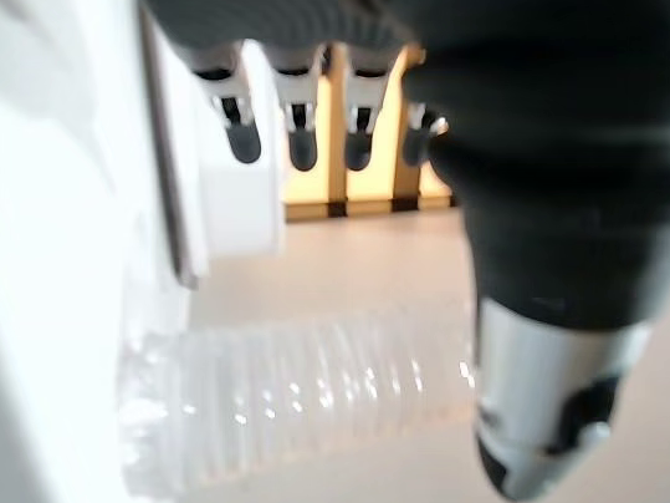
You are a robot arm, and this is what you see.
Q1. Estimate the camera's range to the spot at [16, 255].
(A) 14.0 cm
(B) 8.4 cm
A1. B

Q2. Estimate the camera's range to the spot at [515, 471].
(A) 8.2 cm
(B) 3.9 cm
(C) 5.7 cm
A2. A

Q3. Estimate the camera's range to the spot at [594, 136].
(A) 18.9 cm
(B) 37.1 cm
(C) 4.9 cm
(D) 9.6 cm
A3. C

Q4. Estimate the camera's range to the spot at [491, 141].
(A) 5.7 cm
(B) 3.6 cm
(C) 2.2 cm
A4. A

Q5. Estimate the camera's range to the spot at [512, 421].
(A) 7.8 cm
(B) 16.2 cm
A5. A

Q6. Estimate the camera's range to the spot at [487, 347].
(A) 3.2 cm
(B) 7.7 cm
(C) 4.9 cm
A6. B

